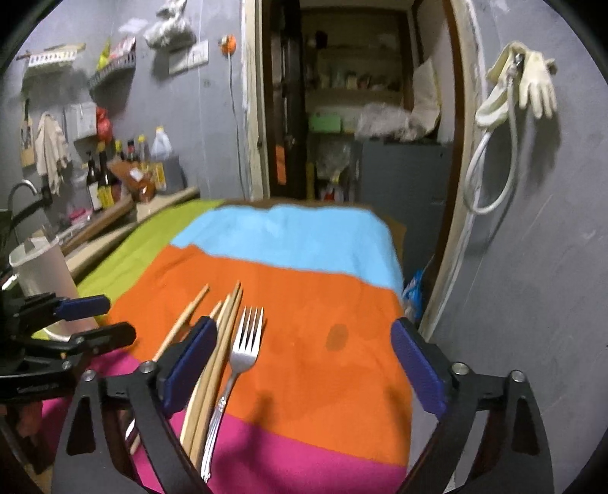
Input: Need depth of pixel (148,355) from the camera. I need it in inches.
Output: The depth is 7.2in.
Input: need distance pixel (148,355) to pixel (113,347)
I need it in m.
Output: Straight line: 0.074m.
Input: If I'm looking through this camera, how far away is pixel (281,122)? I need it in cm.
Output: Approximately 132.0cm.
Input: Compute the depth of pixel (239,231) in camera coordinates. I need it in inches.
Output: It's about 14.9in away.
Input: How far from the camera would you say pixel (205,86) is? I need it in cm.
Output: The depth is 58.0cm.
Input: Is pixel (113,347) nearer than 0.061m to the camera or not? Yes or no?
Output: No.
